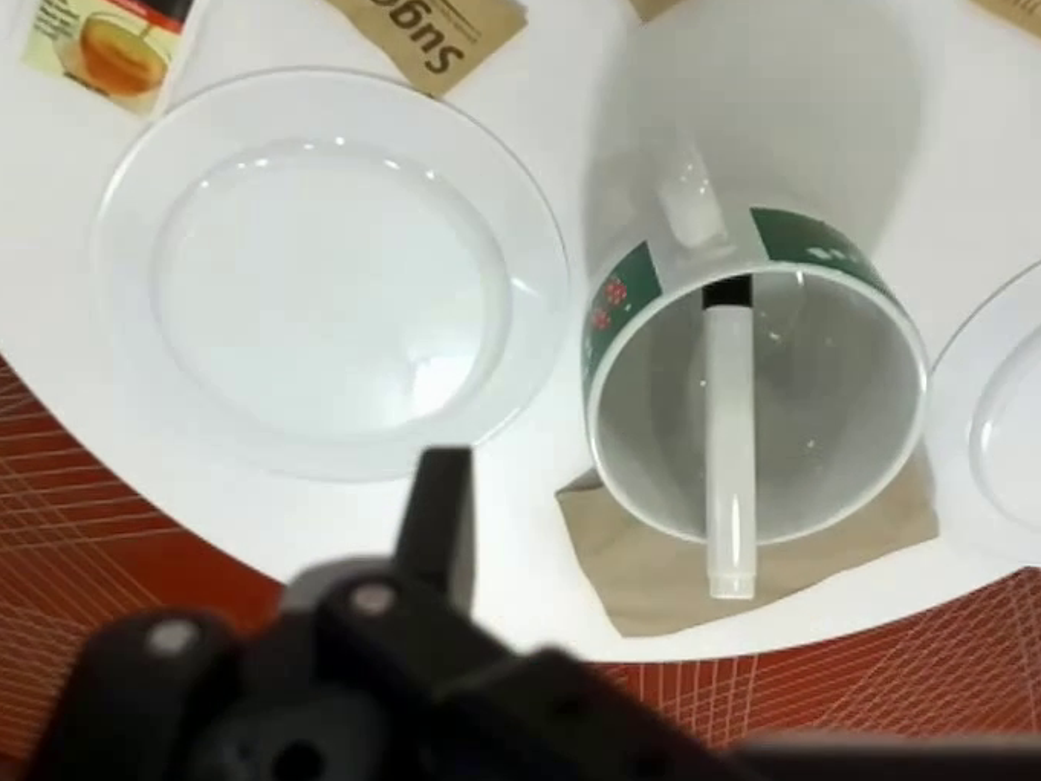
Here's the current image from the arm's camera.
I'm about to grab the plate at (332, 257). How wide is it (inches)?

Just about 7.1 in.

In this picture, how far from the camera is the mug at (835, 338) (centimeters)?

It's roughly 43.6 cm from the lens.

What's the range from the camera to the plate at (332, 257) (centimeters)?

I'd estimate 43.3 cm.

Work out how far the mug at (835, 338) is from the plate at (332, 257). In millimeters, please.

About 197 mm.

